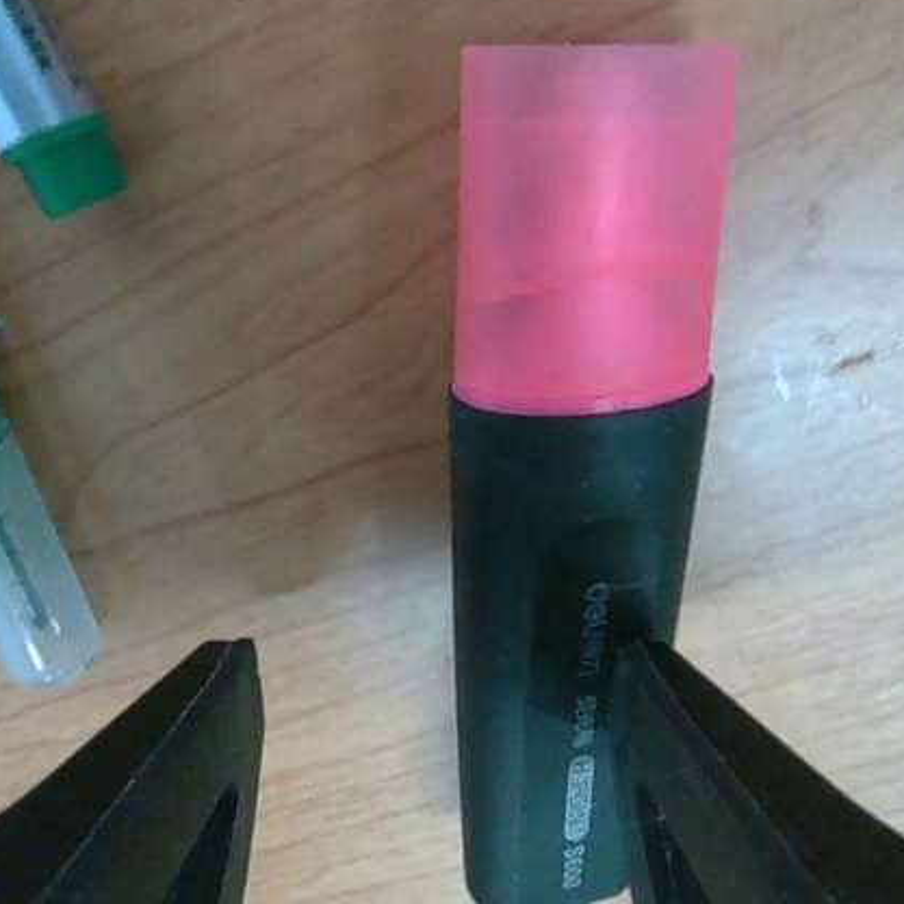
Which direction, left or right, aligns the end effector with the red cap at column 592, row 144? Right.
